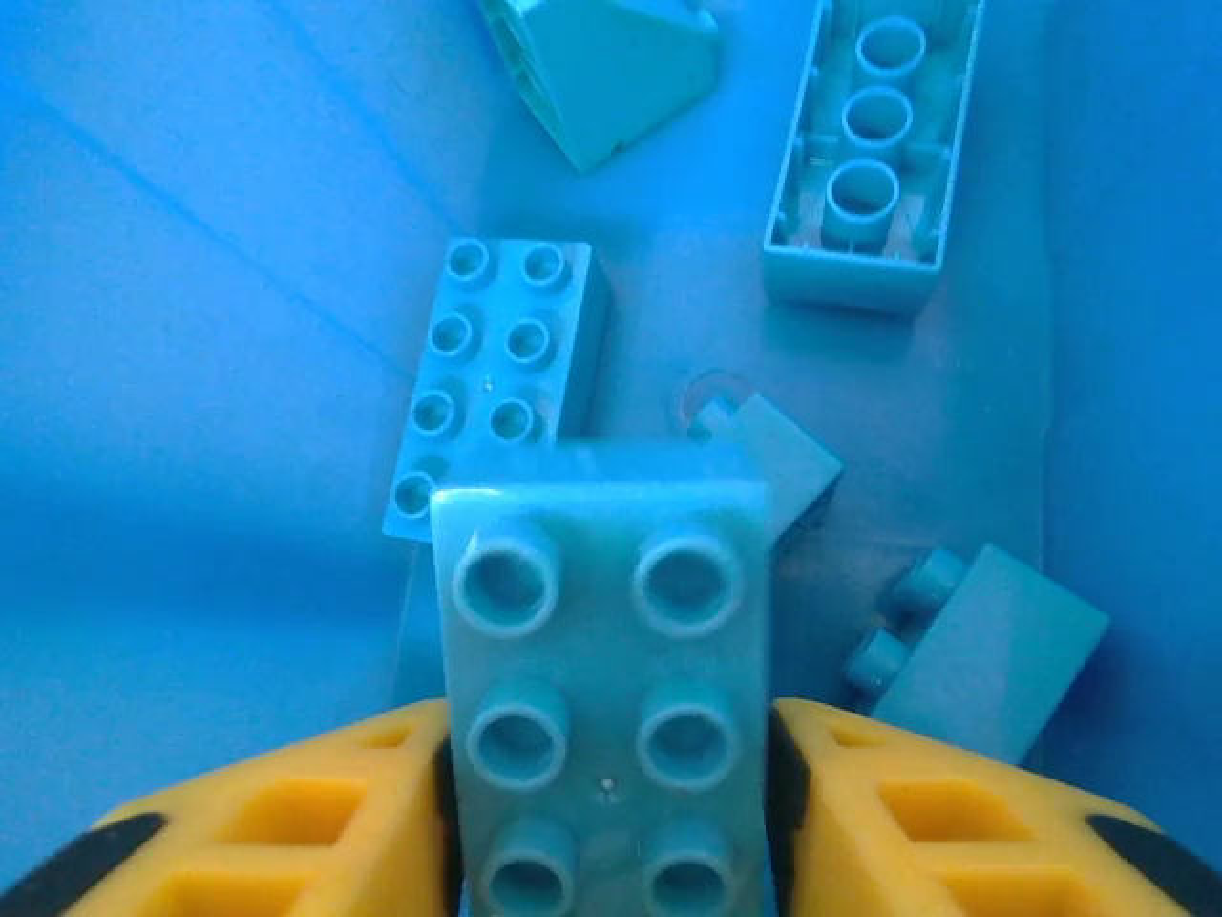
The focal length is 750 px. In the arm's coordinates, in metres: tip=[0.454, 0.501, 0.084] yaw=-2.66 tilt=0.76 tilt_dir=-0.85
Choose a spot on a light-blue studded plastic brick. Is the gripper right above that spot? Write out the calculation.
Light-blue studded plastic brick: pixel (608, 631)
Spot straight below the gripper: (621, 733)
Gap right in the picture ≈ 0.004 m
Gap up in the picture ≈ 0.012 m
Picture right, in the arm's axes = (cos(yaw), sin(yaw)) = (cos(-2.66), sin(-2.66)) = (-0.886, -0.463)
Picture up, in the arm's axes = (-sin(yaw), cos(yaw)) = (0.463, -0.886)
Move = gap right × picture right + gap up × picture up = 0.004 × (-0.886, -0.463) + 0.012 × (0.463, -0.886) = (0.002, -0.012) m
Target = tip + move = (0.454, 0.501) + (0.002, -0.012) = (0.456, 0.489) m
Distance to move = √(0.002² + (-0.012)²) = 0.012 m
Lined up (within 0.02 m)? 0.012 < 0.02, so yes
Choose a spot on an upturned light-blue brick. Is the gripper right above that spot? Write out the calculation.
Upturned light-blue brick: pixel (869, 153)
Spot straight below the gripper: (621, 733)
Gap right in the picture ≈ 0.041 m
Gap up in the picture ≈ 0.100 m
Picture right, in the arm's axes = (cos(yaw), sin(yaw)) = (cos(-2.66), sin(-2.66)) = (-0.886, -0.463)
Picture up, in the arm's axes = (-sin(yaw), cos(yaw)) = (0.463, -0.886)
Move = gap right × picture right + gap up × picture up = 0.041 × (-0.886, -0.463) + 0.100 × (0.463, -0.886) = (0.010, -0.108) m
Target = tip + move = (0.454, 0.501) + (0.010, -0.108) = (0.464, 0.393) m
Distance to move = √(0.010² + (-0.108)²) = 0.108 m
Lined up (within 0.02 m)? 0.108 ≥ 0.02, so no
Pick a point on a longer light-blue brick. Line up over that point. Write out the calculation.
Longer light-blue brick: pixel (497, 383)
Spot straight below the gripper: (621, 733)
Gap right in the picture ≈ -0.031 m
Gap up in the picture ≈ 0.060 m
Picture right, in the arm's axes = (cos(yaw), sin(yaw)) = (cos(-2.66), sin(-2.66)) = (-0.886, -0.463)
Picture up, in the arm's axes = (-sin(yaw), cos(yaw)) = (0.463, -0.886)
Move = gap right × picture right + gap up × picture up = -0.031 × (-0.886, -0.463) + 0.060 × (0.463, -0.886) = (0.055, -0.039) m
Target = tip + move = (0.454, 0.501) + (0.055, -0.039) = (0.509, 0.462) m
Distance to move = √(0.055² + (-0.039)²) = 0.067 m
Already lined up (within 0.02 m)? 0.067 ≥ 0.02, so no
